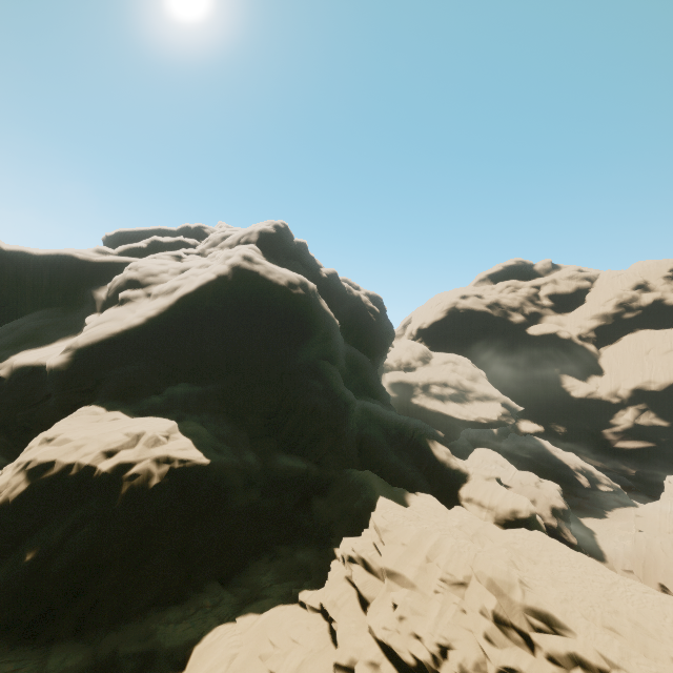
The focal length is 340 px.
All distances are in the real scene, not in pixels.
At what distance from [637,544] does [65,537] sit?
60.7m

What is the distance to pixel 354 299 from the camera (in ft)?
188

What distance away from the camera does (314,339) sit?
34062mm

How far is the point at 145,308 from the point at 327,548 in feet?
73.1

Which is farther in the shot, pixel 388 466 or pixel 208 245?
pixel 208 245

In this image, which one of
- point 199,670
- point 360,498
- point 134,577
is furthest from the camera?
point 360,498

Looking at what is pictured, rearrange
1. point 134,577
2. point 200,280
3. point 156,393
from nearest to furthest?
point 134,577 → point 156,393 → point 200,280

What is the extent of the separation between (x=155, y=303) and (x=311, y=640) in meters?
25.3

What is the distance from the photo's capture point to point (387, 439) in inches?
1430

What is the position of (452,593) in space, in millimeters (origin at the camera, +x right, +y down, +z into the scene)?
(4546, 10058, 13164)

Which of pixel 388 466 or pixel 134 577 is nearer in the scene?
pixel 134 577

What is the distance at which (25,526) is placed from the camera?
13.9 metres

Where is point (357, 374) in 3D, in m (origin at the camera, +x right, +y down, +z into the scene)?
(2.86, 5.36, 47.00)

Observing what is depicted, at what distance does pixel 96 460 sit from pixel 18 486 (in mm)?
3058

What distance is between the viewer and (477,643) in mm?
11539

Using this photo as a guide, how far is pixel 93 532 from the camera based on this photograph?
13.7m

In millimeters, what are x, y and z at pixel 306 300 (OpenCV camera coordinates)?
(-3014, -3649, 33844)

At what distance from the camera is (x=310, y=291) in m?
35.4

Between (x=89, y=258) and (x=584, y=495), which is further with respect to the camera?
(x=584, y=495)

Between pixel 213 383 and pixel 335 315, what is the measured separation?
1082 inches

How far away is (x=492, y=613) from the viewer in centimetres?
1215

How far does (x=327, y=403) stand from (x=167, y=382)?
12917 millimetres

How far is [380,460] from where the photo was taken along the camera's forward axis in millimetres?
32281
